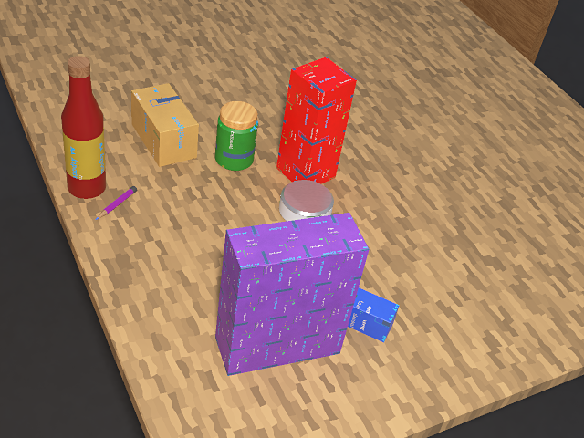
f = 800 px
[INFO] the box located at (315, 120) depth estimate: 1.23 metres.
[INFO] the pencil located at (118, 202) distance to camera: 1.24 metres.
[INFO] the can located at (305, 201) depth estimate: 1.26 metres.
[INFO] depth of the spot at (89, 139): 1.18 metres.
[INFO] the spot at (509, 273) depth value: 1.25 metres.
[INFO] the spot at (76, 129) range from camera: 1.16 metres.
